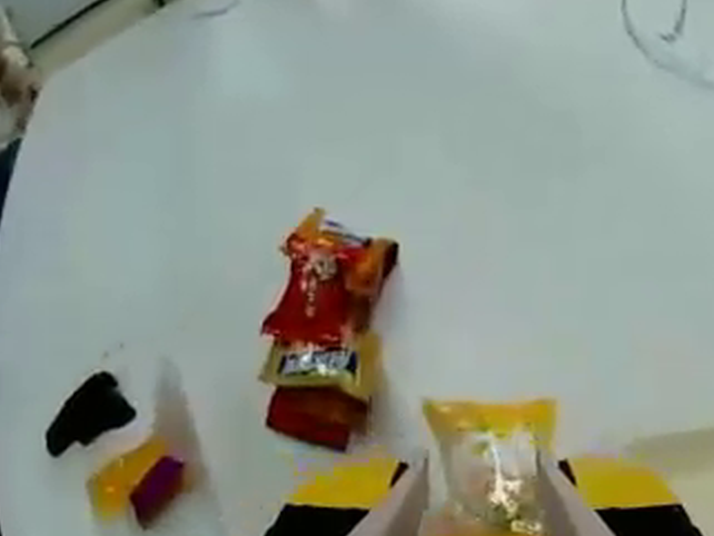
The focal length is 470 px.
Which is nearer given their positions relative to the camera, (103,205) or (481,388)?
(481,388)

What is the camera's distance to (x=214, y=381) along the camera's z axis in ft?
0.700

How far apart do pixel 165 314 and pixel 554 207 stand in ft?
0.703

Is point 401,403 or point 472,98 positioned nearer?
point 401,403

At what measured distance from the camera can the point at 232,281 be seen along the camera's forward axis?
0.800 ft

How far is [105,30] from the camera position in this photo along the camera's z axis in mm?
2837

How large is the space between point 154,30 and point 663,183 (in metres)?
0.580

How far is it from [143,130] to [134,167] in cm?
4.9

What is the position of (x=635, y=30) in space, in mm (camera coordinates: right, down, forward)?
(221, -202, 305)

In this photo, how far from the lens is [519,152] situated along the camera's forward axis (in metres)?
0.249

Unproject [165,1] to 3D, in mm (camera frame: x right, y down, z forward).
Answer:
(-468, -566, 872)

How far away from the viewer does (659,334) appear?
0.172 metres

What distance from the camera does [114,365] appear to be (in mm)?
184

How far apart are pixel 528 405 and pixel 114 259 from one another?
0.256 m

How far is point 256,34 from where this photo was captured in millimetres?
410

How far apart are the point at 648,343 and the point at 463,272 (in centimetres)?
9.1

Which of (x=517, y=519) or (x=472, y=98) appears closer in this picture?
(x=517, y=519)

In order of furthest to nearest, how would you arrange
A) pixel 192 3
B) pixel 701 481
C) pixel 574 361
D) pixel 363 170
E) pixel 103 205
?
1. pixel 192 3
2. pixel 103 205
3. pixel 363 170
4. pixel 574 361
5. pixel 701 481

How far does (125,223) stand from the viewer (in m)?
0.294

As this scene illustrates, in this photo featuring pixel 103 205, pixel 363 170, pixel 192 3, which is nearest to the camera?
pixel 363 170

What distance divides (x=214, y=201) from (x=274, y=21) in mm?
244

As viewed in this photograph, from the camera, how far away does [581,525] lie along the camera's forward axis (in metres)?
0.067

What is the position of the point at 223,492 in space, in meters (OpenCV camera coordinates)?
(-0.063, 0.095, 0.183)
